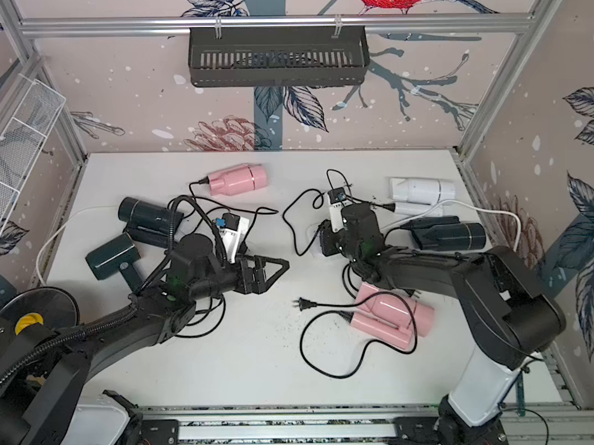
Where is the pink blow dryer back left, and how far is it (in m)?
(233, 181), 1.088 m
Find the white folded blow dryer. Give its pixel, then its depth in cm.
(412, 196), 106.4 cm
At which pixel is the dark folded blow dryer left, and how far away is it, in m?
(154, 224), 1.012 m
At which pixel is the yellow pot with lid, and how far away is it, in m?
(24, 320), 0.755 m
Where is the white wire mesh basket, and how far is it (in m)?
(34, 110), 1.051 m
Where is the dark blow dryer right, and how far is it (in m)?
(448, 234), 0.968 m
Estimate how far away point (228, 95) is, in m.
1.130
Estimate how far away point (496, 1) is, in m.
0.921
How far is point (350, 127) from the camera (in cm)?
122.2
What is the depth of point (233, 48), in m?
0.959
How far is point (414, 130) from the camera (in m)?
1.223
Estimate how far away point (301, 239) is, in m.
1.037
